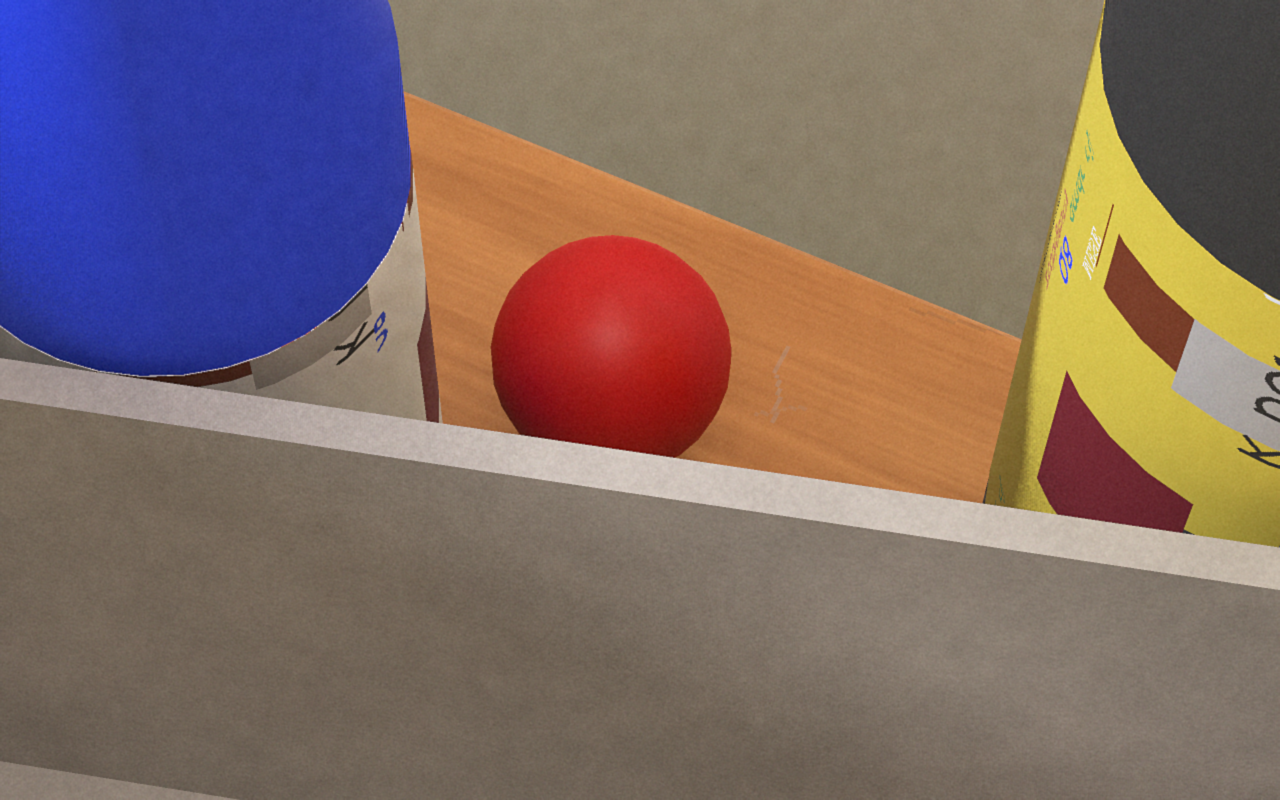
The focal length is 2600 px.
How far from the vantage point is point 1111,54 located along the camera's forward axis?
0.290 meters

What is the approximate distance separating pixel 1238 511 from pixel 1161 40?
0.226 ft

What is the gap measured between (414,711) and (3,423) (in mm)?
81

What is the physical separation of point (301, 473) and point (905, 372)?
0.544ft

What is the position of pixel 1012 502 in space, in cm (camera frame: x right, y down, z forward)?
(5.3, 1.5, 36.8)

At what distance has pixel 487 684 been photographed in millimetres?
354

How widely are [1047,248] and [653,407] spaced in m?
0.095

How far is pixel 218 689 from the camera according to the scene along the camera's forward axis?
371mm

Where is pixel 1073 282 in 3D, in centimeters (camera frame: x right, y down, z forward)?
(5.3, -1.4, 31.9)

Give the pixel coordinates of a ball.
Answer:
(612,348)

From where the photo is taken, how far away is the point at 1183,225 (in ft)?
0.933

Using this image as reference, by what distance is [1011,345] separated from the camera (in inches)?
17.91

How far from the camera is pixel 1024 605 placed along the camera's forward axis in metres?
0.309

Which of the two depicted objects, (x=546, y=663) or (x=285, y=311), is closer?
(x=285, y=311)

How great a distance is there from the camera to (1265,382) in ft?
0.959

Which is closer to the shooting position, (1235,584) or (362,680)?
(1235,584)

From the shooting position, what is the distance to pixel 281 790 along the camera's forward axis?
0.400 m

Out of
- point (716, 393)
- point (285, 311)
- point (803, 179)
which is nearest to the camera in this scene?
point (285, 311)
